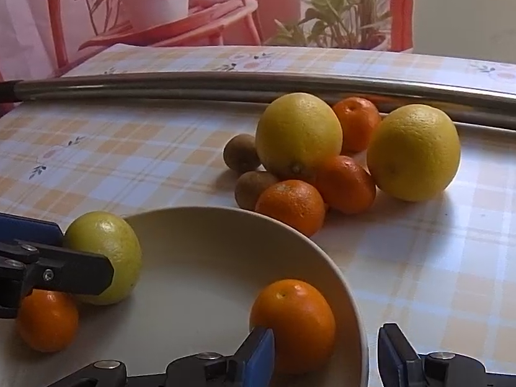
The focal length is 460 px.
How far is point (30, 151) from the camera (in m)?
0.392
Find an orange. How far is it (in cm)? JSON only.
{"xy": [293, 309], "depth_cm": 17.1}
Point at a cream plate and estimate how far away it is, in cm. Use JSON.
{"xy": [208, 258], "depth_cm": 24.3}
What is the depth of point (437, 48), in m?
1.343
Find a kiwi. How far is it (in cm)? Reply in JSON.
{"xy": [239, 152], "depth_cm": 30.8}
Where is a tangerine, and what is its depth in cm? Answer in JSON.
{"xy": [345, 186], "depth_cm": 25.7}
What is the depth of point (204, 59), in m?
0.519
